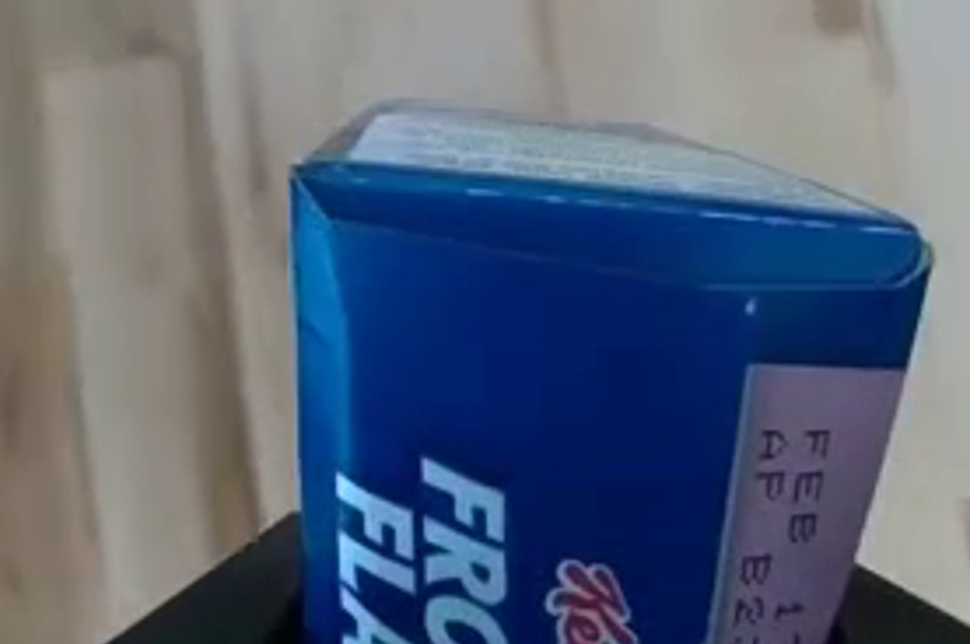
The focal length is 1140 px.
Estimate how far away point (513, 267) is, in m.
0.072
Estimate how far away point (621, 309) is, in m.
0.072
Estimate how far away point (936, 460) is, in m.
0.298
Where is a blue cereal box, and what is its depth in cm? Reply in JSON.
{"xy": [611, 309], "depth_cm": 7.2}
